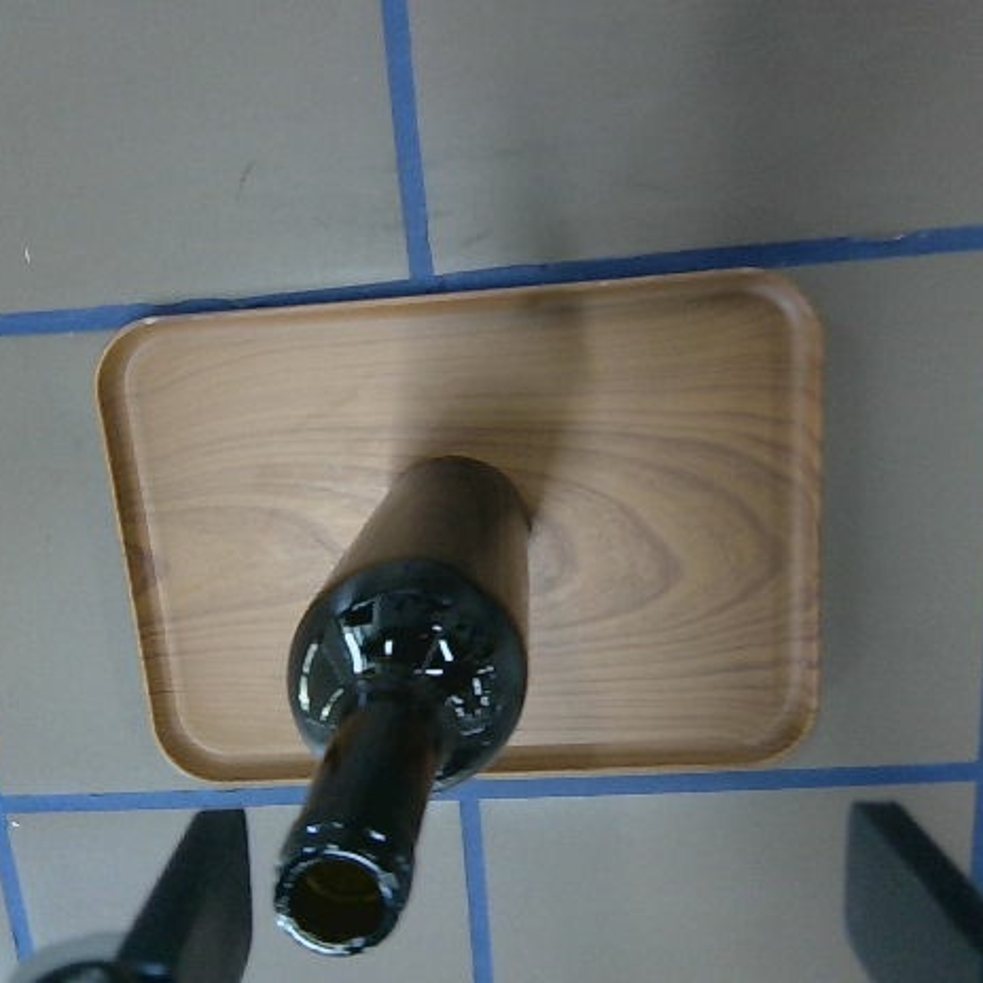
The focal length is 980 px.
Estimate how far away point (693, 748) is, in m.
0.465
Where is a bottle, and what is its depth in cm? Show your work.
Pixel: (405, 674)
Edge pixels: (290, 699), (517, 713)
Size in pixels = sqrt((517 - 290)**2 + (713 - 699)**2) = 227 px
True size ~ 6.4 cm
Distance from the camera = focal length * true size / size in pixels = 980 * 6.4 / 227 = 27.6 cm
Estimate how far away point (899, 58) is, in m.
0.393
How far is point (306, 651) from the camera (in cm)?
28.0
